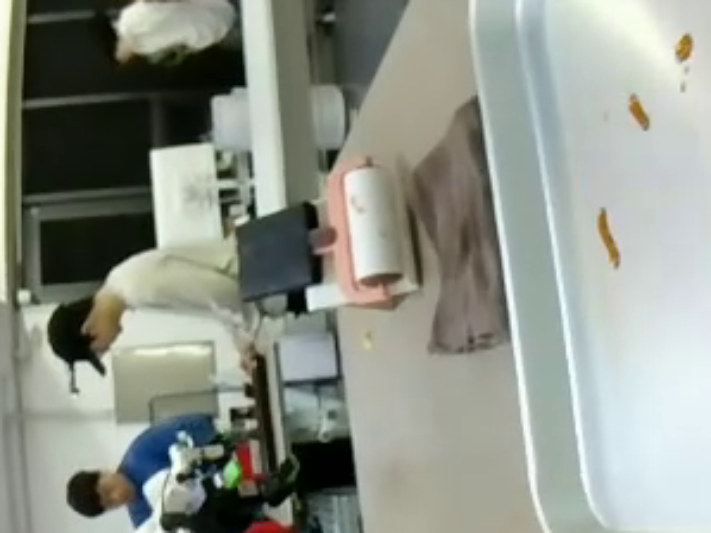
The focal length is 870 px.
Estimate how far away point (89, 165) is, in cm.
619.4
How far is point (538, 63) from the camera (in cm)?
47.4
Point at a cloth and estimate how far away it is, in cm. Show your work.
Pixel: (450, 179)
Opposite edges: (445, 135), (470, 350)
Apparent span = √((470 - 445)² + (350 - 135)²) = 216 px
Physical span ≈ 16.1 cm
Depth = focal length · physical span / apparent span = 870 · 16.1 / 216 = 64.8 cm
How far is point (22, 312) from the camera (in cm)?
600.4
